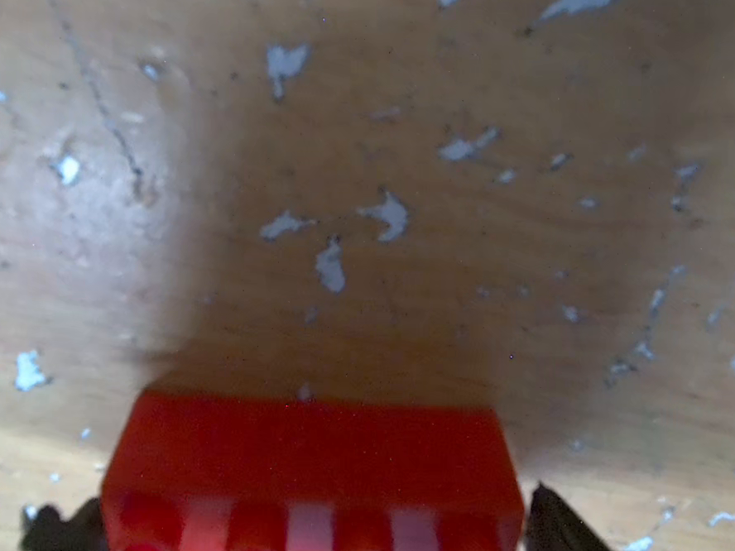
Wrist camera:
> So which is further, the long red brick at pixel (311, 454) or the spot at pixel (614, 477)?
the spot at pixel (614, 477)
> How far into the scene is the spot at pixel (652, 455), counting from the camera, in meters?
roughly 0.111m
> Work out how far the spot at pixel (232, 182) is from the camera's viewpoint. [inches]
roughly 3.1in
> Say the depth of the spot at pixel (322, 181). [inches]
roughly 3.2in
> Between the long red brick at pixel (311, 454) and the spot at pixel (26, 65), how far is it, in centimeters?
roughly 6.9cm
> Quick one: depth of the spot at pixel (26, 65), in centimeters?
roughly 6.9cm
